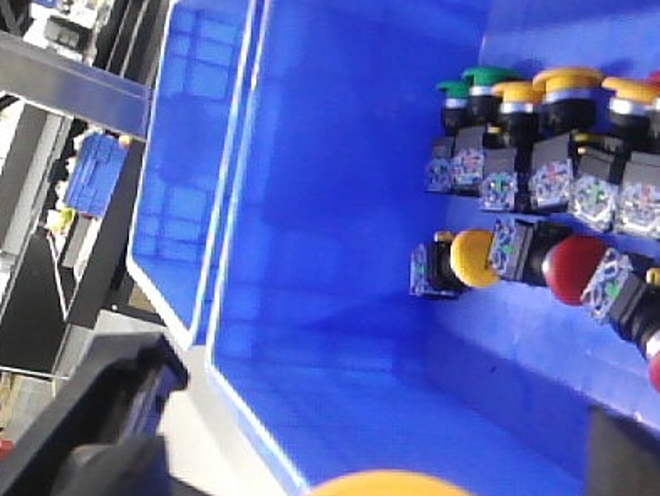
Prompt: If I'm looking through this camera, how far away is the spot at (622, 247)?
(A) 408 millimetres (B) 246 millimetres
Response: A

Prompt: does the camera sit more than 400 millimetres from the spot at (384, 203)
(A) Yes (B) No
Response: A

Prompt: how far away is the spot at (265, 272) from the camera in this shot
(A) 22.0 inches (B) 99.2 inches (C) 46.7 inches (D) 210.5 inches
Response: A

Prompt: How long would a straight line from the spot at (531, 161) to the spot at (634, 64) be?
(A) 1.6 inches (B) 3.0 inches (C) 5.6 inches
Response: B

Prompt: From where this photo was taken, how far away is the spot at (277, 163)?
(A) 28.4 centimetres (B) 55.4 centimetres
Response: B

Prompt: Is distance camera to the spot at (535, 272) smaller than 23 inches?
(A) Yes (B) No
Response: A

